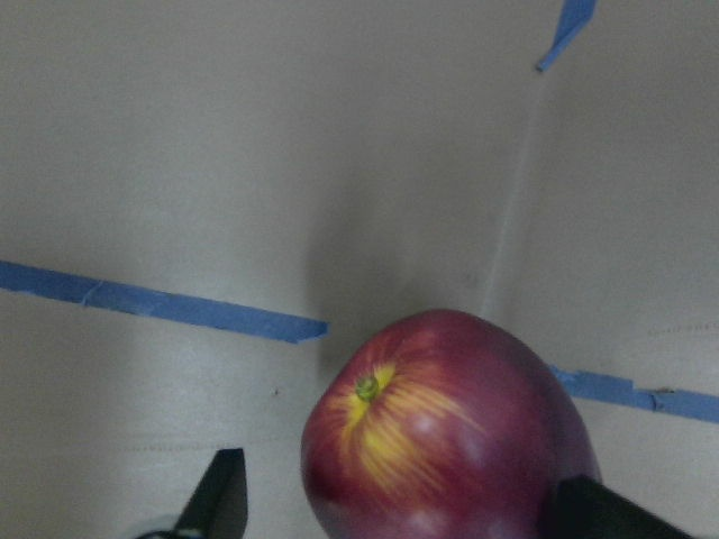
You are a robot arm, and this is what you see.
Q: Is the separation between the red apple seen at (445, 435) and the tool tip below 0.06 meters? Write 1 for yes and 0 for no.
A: 1
